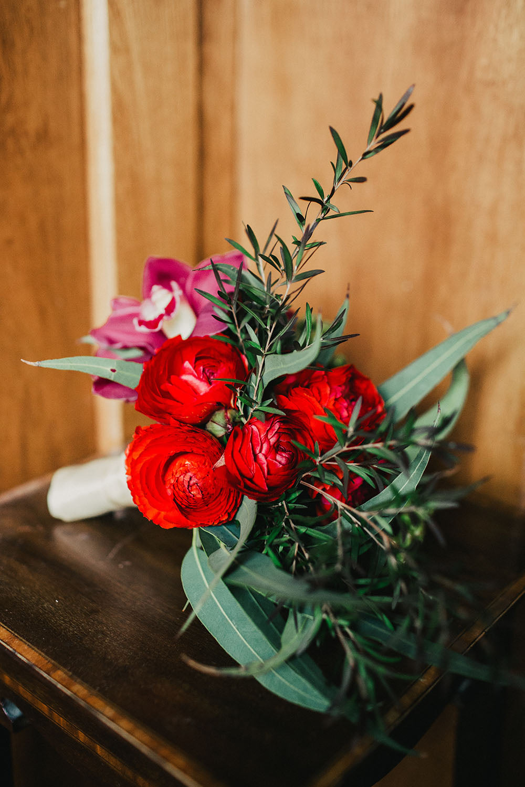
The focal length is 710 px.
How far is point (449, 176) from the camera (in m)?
0.534
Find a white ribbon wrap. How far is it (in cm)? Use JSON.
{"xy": [89, 489], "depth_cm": 48.4}
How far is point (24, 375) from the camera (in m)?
0.561
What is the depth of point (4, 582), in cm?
42.3
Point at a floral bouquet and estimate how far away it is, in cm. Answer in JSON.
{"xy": [286, 461], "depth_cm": 36.1}
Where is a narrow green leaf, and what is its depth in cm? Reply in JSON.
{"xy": [432, 367], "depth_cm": 44.2}
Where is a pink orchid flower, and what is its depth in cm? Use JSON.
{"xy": [160, 314], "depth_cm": 44.7}
